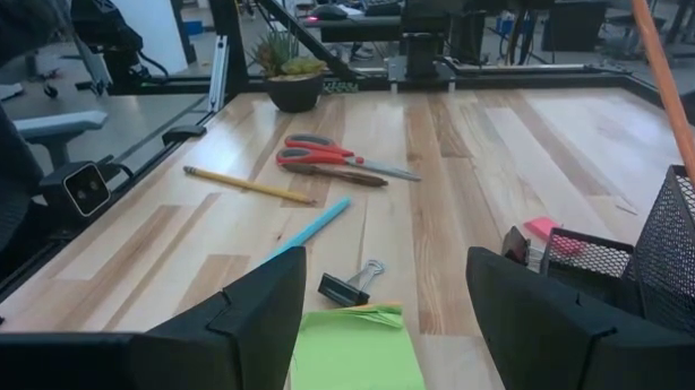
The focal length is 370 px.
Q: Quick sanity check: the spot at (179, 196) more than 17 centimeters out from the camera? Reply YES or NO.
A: YES
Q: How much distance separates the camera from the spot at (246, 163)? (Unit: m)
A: Roughly 0.473 meters
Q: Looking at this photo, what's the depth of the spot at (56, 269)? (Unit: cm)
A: Roughly 31.5 centimeters
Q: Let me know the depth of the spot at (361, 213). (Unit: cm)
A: Roughly 36.6 centimeters
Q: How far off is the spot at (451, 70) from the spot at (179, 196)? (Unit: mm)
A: Roughly 557 millimeters
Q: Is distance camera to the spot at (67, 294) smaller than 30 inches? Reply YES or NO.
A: YES
